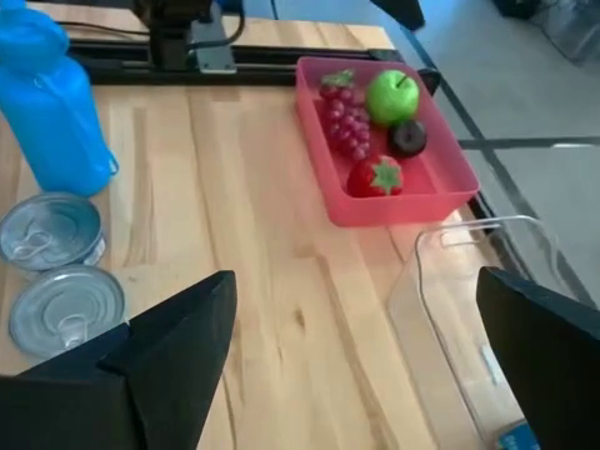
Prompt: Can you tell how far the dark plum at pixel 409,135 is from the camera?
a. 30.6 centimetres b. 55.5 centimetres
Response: b.

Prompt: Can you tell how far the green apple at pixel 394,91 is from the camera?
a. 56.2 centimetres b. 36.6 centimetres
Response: a.

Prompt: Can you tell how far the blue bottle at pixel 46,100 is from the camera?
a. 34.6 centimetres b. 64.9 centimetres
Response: a.

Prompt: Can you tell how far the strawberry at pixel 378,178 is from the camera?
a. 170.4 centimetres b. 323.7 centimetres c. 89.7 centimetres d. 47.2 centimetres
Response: d.

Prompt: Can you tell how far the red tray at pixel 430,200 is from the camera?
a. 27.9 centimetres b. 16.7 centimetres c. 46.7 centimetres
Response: c.

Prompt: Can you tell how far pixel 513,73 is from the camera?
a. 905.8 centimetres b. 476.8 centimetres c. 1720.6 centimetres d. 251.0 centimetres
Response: d.

